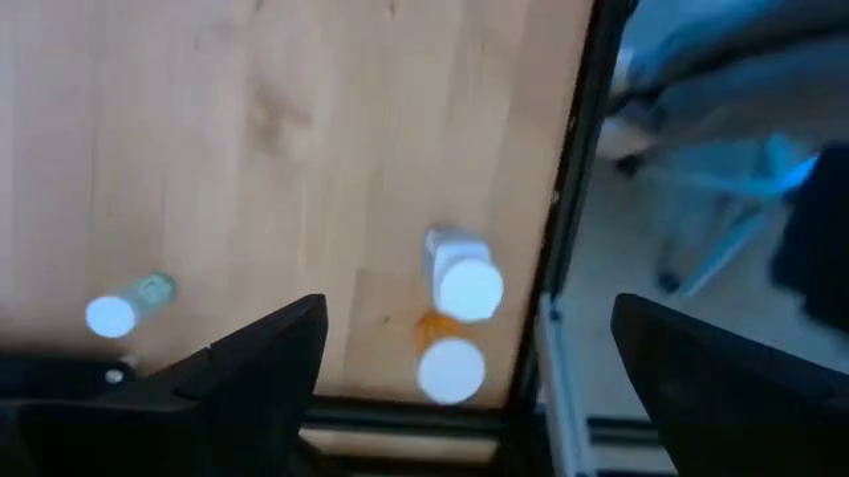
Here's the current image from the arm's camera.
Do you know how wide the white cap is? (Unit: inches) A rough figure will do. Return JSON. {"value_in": 2}
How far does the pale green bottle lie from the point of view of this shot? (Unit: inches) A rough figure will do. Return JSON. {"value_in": 10}
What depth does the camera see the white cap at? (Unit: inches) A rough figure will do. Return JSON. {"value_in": 11}
